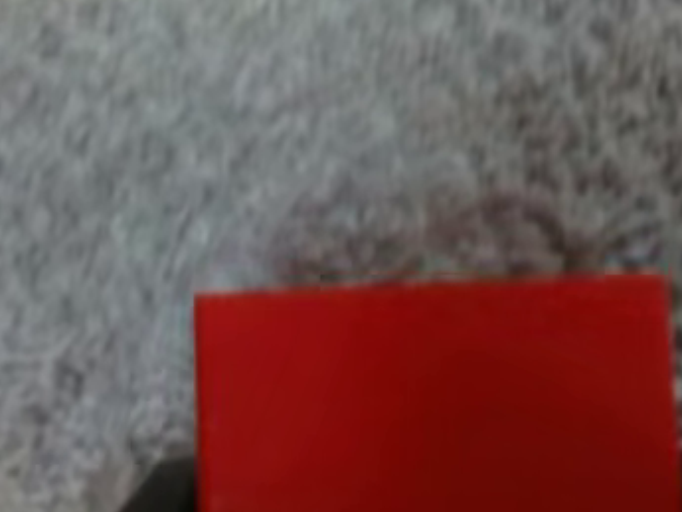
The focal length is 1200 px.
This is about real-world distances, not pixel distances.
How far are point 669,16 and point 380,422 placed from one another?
2.53 inches

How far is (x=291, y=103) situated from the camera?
0.435ft

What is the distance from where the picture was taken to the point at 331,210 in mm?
133

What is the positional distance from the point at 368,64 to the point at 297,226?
20 mm

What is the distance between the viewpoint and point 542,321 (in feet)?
0.31

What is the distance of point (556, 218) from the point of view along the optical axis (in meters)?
0.13

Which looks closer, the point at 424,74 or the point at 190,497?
the point at 190,497

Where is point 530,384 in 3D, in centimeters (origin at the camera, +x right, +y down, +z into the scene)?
(1.5, 1.0, 9.4)

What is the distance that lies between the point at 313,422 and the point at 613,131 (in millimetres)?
57

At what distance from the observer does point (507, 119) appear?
0.13 meters

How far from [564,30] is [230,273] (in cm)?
4.6

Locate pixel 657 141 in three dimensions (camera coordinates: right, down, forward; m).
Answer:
(0.035, -0.013, 0.132)

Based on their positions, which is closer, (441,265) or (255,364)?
(255,364)

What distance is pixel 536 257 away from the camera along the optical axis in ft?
0.43

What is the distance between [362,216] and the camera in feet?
0.43

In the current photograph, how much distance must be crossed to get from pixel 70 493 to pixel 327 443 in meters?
0.05

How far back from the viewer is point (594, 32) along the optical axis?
13.2 centimetres

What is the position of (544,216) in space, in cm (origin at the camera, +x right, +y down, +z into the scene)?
(2.3, -0.4, 13.2)

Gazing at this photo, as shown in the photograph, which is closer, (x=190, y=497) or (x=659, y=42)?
(x=190, y=497)

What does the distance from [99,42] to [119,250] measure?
2.3 cm

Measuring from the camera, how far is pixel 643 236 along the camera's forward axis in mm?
133
